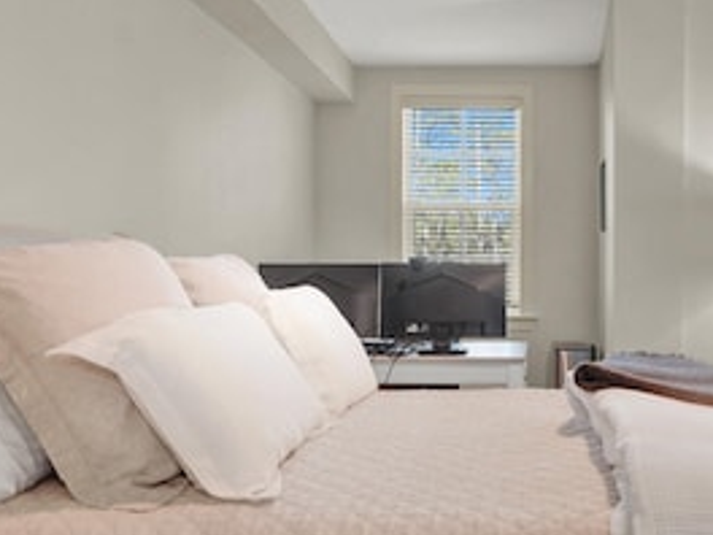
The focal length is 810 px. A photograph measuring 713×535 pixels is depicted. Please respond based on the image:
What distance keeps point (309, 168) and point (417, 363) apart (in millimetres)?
2520

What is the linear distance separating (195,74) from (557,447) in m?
2.44

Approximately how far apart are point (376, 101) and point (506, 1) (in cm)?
165

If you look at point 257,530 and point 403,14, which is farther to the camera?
point 403,14

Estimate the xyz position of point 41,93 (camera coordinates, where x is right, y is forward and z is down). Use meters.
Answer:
(-0.83, 2.52, -0.48)

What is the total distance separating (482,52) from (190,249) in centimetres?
252

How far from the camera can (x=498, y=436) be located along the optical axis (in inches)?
75.8

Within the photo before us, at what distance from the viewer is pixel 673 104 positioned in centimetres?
374

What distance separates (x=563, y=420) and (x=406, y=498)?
832mm

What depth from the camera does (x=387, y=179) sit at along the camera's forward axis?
18.5 ft

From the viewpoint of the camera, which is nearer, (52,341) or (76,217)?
(52,341)

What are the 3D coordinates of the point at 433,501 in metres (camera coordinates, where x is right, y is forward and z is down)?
(0.14, 1.38, 0.39)

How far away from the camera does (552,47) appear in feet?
16.3

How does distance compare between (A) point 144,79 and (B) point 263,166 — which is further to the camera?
(B) point 263,166

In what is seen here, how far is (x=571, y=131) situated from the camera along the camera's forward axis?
536 centimetres

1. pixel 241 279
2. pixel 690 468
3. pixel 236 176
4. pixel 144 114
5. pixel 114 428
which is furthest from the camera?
pixel 236 176

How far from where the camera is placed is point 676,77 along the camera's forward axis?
3738 mm

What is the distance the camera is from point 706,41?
3.75 meters

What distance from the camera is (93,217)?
9.20ft

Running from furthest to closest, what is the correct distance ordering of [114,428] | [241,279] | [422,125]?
[422,125], [241,279], [114,428]

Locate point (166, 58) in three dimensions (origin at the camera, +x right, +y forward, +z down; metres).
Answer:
(-0.68, 3.32, -0.79)

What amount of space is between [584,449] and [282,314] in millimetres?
1007

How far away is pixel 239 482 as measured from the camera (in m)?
1.47
